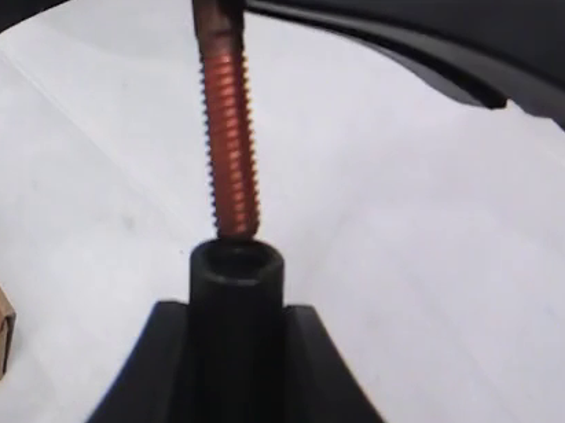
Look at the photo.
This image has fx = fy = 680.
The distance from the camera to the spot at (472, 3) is 3.8 in.
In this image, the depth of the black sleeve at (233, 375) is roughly 4.1 in.
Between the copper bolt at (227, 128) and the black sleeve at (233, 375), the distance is 1.5 in.
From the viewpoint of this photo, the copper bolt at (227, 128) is 4.1 in away.
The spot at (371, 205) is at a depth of 16.4 in.
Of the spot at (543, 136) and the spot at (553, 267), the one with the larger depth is the spot at (543, 136).
